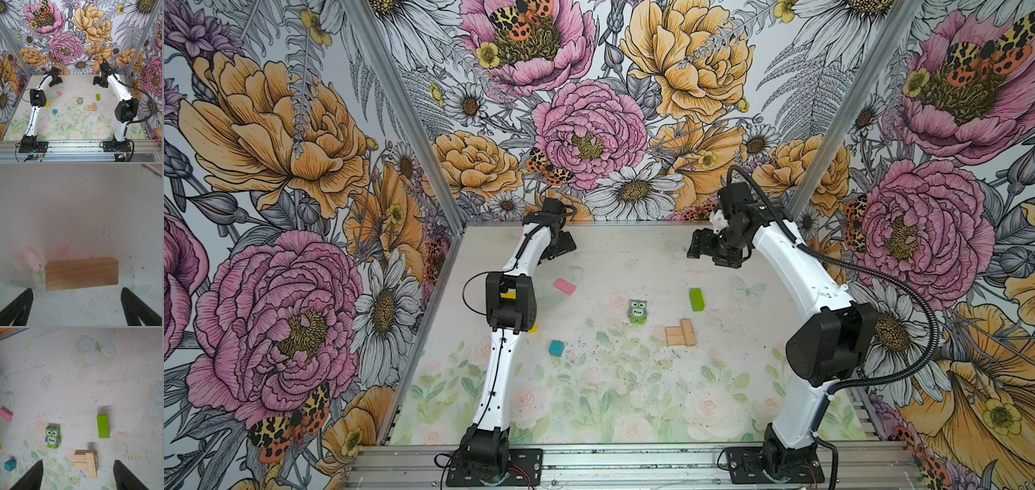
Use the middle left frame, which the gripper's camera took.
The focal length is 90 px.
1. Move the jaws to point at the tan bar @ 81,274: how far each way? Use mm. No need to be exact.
5 mm to the right / 19 mm up
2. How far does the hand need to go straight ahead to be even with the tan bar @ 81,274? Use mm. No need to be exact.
7 mm
